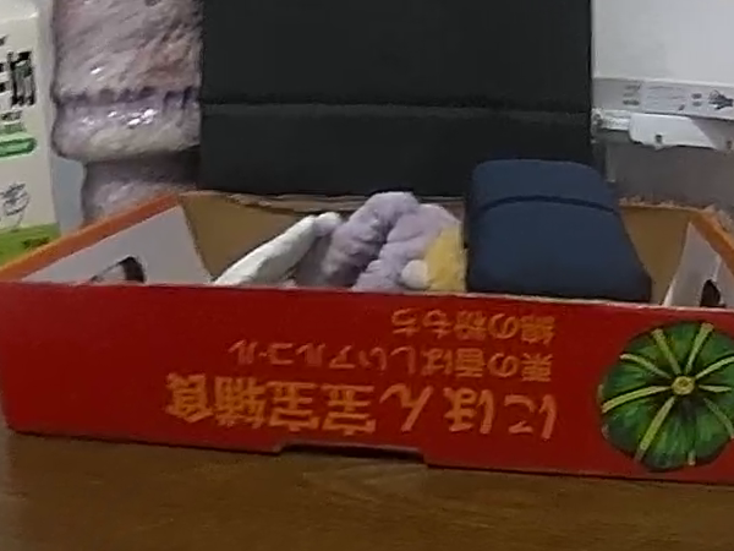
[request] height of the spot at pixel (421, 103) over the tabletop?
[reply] 0.126 m
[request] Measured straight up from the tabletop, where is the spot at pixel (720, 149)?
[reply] 0.108 m
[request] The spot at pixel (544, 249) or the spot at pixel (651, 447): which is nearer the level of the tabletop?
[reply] the spot at pixel (651, 447)
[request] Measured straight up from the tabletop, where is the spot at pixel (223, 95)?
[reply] 0.132 m
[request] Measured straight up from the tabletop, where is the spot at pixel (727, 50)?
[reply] 0.170 m
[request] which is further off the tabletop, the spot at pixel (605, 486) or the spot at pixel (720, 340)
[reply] the spot at pixel (720, 340)
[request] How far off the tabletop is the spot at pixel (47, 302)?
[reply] 0.064 m
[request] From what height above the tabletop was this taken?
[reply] 0.159 m
